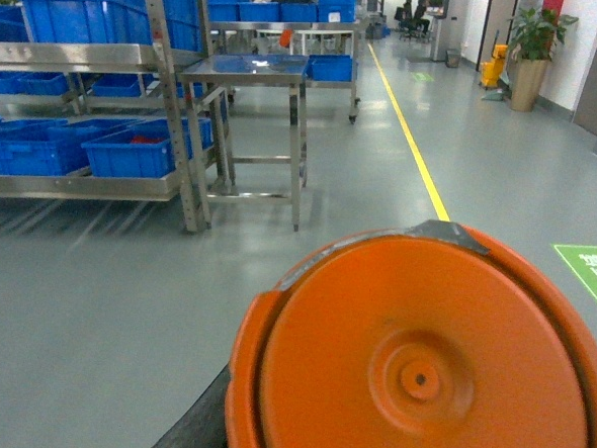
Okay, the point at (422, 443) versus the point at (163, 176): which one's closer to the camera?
The point at (422, 443)
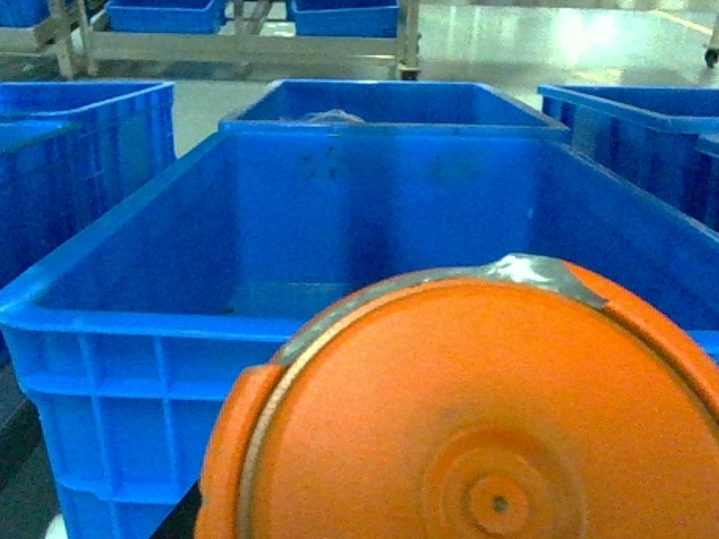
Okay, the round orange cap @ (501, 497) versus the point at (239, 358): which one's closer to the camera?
The round orange cap @ (501, 497)
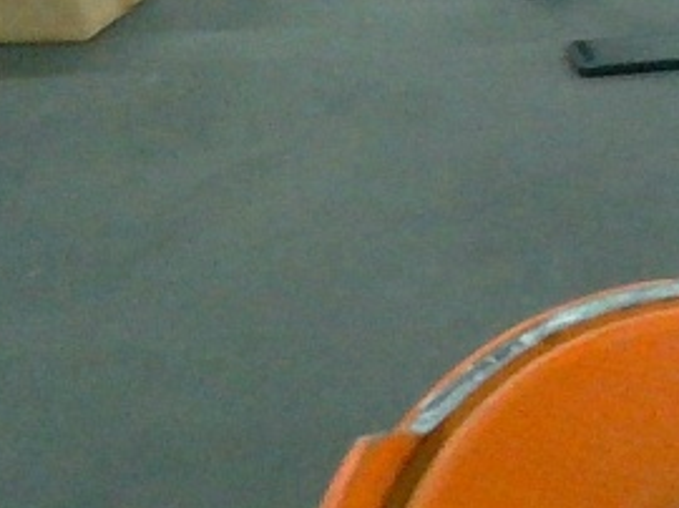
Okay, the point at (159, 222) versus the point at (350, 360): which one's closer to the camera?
The point at (350, 360)
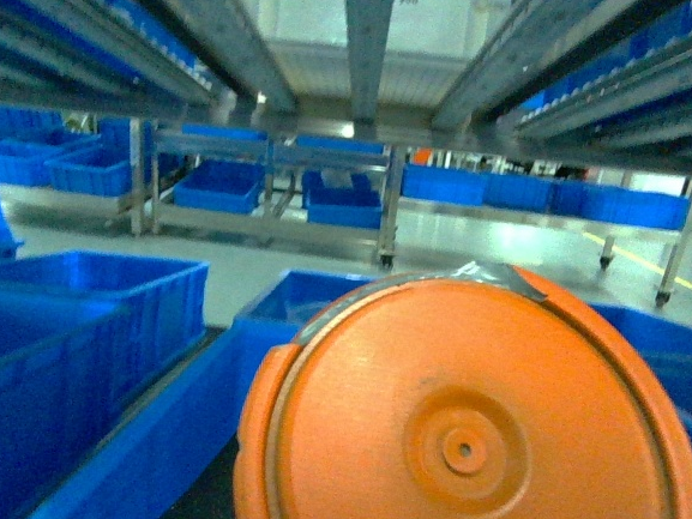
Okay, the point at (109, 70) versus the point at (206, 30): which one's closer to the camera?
The point at (206, 30)
